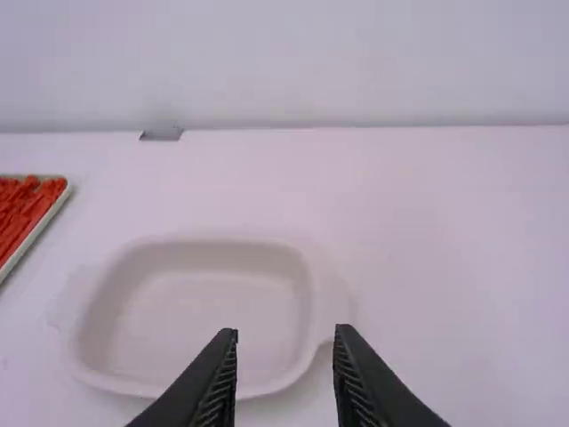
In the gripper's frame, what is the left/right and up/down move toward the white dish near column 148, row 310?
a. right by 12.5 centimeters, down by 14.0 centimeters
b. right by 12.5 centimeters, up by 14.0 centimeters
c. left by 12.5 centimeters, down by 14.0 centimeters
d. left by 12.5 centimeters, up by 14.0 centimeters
c. left by 12.5 centimeters, down by 14.0 centimeters
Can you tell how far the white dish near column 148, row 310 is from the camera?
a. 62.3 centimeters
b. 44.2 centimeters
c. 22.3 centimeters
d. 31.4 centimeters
d. 31.4 centimeters
